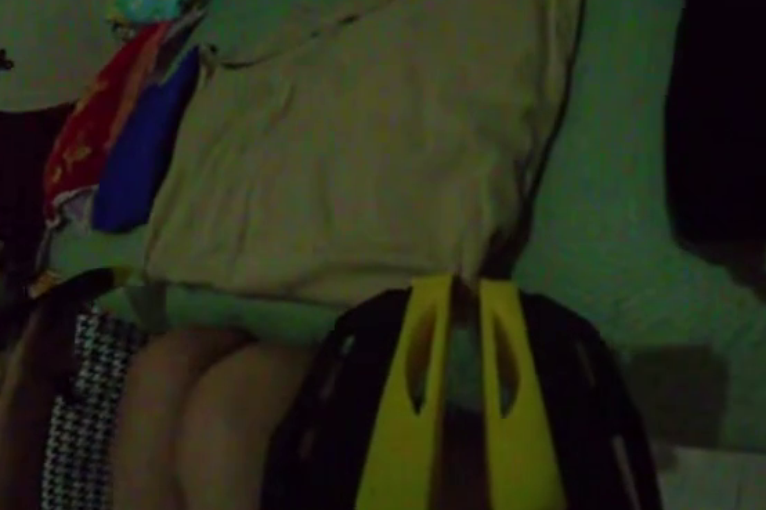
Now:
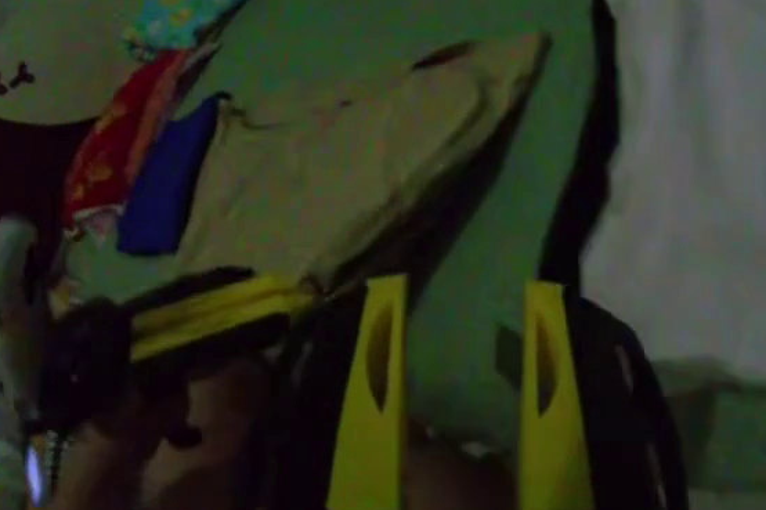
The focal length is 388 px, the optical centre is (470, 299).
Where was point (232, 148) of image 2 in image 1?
[215, 92]
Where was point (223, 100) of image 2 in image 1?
[206, 48]
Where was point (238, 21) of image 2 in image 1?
out of view
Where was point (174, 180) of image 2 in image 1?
[151, 140]
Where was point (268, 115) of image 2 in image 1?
[256, 54]
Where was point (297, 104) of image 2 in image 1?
[290, 35]
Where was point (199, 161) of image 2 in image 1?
[179, 116]
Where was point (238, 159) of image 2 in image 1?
[221, 104]
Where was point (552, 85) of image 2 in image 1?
out of view
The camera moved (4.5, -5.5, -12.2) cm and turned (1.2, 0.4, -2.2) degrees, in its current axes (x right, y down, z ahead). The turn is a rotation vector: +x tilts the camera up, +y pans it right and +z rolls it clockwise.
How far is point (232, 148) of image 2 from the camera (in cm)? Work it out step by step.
Same point in image 1: (215, 92)
Lens distortion: too large to triangulate
Estimated depth ~ 65.3 cm
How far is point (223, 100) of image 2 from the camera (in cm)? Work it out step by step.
Same point in image 1: (206, 48)
Lens distortion: too large to triangulate
Estimated depth ~ 71.6 cm
